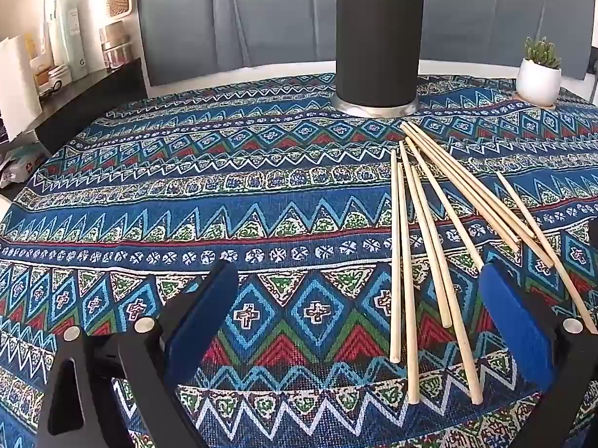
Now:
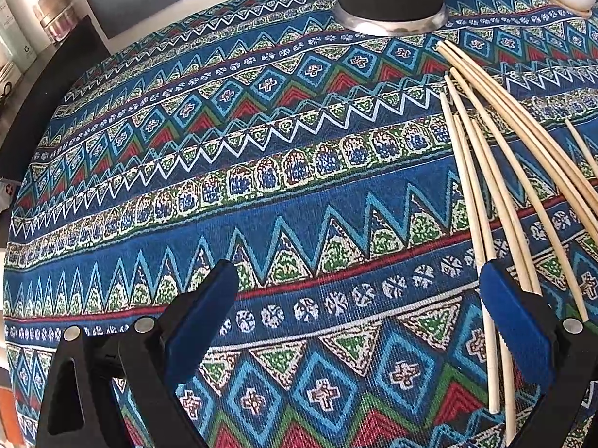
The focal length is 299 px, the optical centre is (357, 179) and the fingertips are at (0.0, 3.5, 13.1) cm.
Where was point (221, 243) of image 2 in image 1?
[209, 212]
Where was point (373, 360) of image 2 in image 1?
[294, 296]
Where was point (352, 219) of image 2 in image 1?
[305, 210]
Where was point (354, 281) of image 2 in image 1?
[295, 244]
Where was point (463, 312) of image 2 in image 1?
[375, 275]
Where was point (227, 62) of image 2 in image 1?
[245, 118]
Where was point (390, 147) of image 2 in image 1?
[345, 176]
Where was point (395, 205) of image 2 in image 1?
[338, 206]
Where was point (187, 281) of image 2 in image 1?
[174, 231]
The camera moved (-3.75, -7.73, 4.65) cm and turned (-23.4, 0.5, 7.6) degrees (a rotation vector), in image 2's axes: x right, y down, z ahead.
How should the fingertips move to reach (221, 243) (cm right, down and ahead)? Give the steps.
In image 1: (209, 212)
Lens distortion: large, but it has little effect on this depth
With the camera's turn undone = (209, 212) rotated by (23.4, -0.5, -7.6) degrees = (199, 108)
Disparity in y = 108 - 243 = -135 px
Pixels from centre = 108 - 179 = -71 px
Depth = (focal length · move down - pixels from centre · move ahead) / disparity = (299 · (-7.73) - (-71) · 4.65) / (-135) = (-2311.27 - (-330.15)) / (-135) = -1981.12 / (-135) = 14.7 cm
Right of the camera ≈ -7.3 cm
Down from the camera ≈ 3.4 cm
Offset = (right, down, depth) - fingertips = (-7.3, 3.4, 14.7) - (0.0, 3.5, 13.1) = (-7.3, -0.1, 1.6) cm
Between the fingers? no
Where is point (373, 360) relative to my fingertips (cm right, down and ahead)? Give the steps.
In image 1: (294, 296)
Lens distortion: too large to triangulate
Estimated depth ≈ 11.4 cm
Right of the camera ≈ 0.7 cm
Down from the camera ≈ 8.0 cm
Offset = (right, down, depth) - fingertips = (0.7, 8.0, 11.4) - (0.0, 3.5, 13.1) = (0.7, 4.5, -1.7) cm
Between the fingers? no
